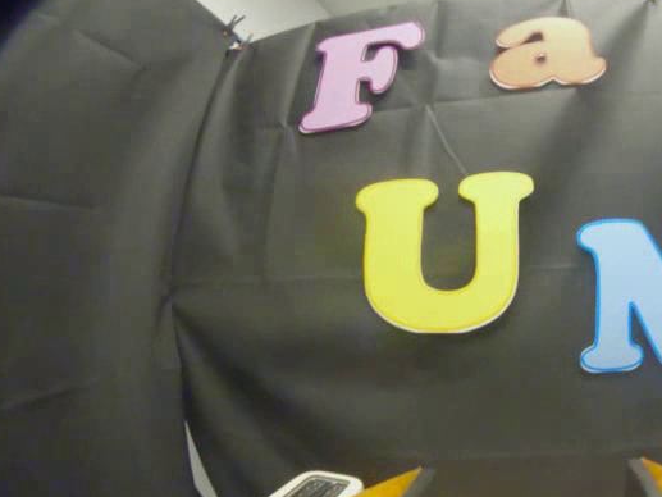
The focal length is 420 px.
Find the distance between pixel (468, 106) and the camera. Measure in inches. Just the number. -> 30.7
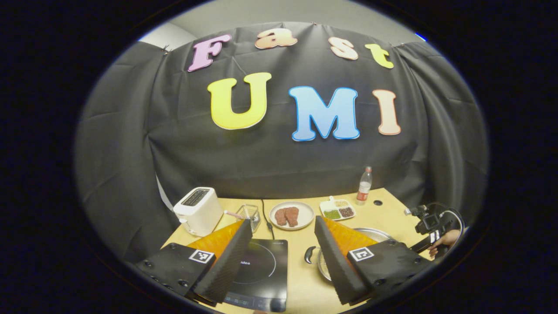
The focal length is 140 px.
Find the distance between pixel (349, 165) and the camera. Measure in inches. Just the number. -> 27.4
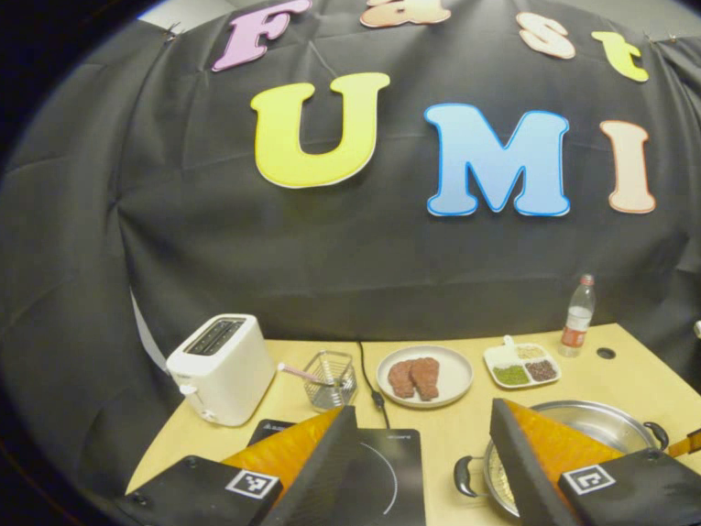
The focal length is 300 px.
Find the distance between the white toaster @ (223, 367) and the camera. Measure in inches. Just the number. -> 19.2
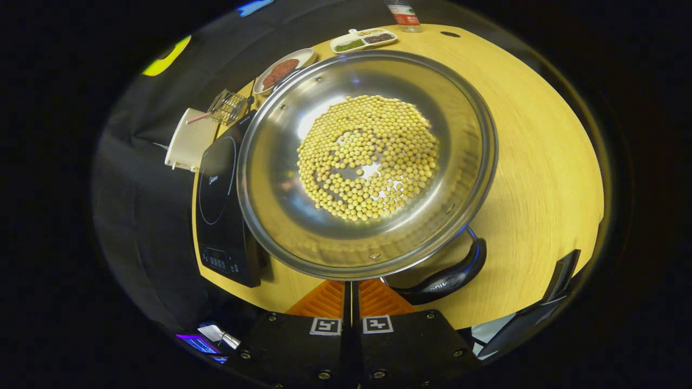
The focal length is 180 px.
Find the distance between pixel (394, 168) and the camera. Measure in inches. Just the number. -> 6.7
